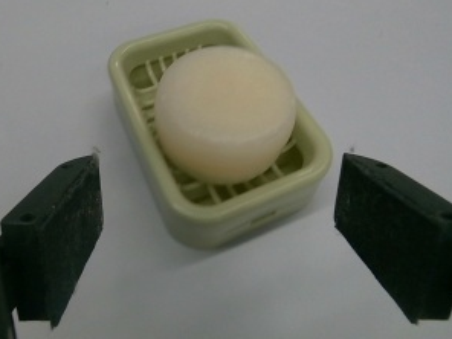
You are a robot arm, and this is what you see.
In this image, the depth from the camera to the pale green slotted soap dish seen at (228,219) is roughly 14.4 centimeters.
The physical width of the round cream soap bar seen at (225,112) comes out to 6.4 centimeters.
